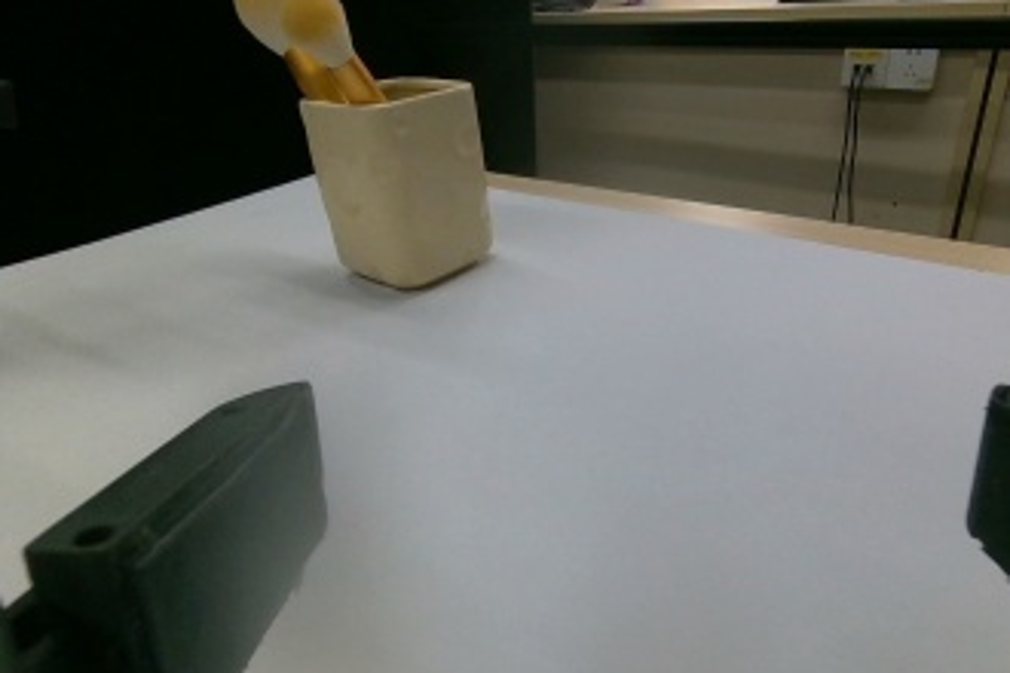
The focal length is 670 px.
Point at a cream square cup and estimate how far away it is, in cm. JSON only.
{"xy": [396, 157], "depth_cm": 35.7}
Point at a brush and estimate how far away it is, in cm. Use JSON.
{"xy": [316, 29], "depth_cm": 36.0}
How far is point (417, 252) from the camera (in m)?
0.387
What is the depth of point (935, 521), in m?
0.214
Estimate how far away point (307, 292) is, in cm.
41.1
